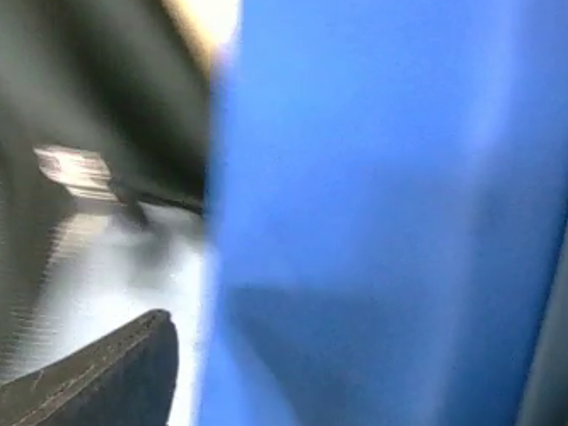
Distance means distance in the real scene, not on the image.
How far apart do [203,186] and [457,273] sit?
134mm

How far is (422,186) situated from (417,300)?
0.018 m

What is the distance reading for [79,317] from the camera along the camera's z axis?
26.2 cm

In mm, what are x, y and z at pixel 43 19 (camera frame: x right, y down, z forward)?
(-66, -54, 197)

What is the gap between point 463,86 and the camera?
9.5cm

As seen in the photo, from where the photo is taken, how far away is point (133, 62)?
0.205m

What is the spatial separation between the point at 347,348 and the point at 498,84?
0.168ft

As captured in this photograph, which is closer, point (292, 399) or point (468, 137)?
point (468, 137)

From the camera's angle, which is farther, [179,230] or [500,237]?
[179,230]

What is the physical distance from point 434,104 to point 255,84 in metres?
0.039

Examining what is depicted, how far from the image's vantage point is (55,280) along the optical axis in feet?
0.832

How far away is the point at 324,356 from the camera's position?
0.119 m

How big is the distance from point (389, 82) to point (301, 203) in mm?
28

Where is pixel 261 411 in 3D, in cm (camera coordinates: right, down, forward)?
(-0.4, 3.9, 13.3)

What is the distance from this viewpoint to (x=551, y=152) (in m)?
0.093

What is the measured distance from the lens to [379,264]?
10.8cm

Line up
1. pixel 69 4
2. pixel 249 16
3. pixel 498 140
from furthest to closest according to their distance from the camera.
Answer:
pixel 69 4
pixel 249 16
pixel 498 140

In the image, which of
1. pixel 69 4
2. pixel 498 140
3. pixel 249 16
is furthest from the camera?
pixel 69 4

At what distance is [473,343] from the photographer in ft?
0.329

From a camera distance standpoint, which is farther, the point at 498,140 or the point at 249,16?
the point at 249,16

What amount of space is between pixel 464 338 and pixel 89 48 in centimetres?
14.7

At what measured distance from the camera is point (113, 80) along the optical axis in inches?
8.07

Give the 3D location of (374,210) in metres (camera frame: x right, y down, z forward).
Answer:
(0.015, 0.000, 0.108)
